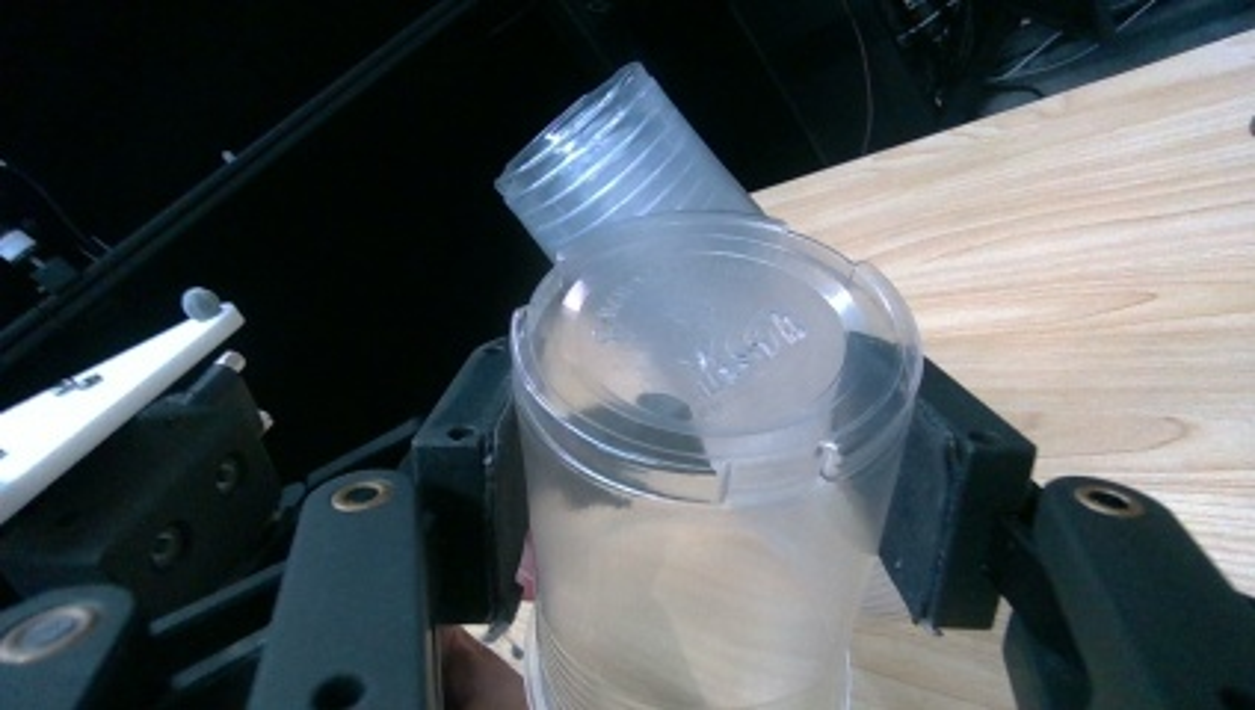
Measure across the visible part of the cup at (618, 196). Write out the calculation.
Physical size ~ 4.9 cm
Edges: (549, 253), (694, 135)
Size in pixels = sqrt((694 - 549)**2 + (253 - 135)**2) = 187 px
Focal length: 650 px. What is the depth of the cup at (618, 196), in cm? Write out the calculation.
Distance = focal length * physical size / size in pixels = 650 * 4.9 / 187 = 17.0 cm
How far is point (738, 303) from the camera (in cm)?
8.4
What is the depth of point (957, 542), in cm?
7.6
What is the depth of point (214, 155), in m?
0.969
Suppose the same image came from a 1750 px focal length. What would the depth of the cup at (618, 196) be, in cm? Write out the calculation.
Distance = focal length * physical size / size in pixels = 1750 * 4.9 / 187 = 45.9 cm
